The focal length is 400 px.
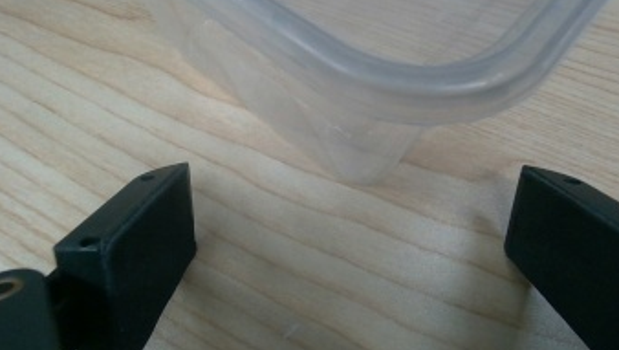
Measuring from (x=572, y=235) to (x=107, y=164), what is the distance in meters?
0.113

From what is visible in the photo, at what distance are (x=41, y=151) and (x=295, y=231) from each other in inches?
3.08

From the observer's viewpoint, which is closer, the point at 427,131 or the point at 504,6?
the point at 427,131

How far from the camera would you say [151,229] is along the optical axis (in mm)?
72

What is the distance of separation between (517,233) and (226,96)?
0.290 feet

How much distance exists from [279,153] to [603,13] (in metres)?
0.126

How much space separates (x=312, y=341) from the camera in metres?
0.091

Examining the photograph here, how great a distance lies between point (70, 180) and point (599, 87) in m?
0.161

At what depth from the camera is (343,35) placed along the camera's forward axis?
13.4 centimetres

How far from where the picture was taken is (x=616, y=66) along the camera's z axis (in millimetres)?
127

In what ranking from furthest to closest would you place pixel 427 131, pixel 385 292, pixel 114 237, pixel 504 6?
pixel 504 6 > pixel 427 131 > pixel 385 292 > pixel 114 237

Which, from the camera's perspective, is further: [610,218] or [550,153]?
[550,153]

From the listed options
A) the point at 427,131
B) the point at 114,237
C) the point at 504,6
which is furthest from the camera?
the point at 504,6

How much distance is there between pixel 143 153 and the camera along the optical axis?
0.374ft

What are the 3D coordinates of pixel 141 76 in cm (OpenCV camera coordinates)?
(-5.4, -3.2, 12.7)

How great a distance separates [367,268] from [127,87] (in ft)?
0.301

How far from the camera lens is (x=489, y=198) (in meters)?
0.106

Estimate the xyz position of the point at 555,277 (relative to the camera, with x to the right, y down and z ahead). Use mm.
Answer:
(46, 19, 75)

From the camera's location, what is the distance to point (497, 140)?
0.376 ft

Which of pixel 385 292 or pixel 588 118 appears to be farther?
pixel 588 118

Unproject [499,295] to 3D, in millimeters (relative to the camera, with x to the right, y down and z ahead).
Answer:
(45, 29, 95)

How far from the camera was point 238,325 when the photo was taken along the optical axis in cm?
9.3

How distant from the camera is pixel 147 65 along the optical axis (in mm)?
129
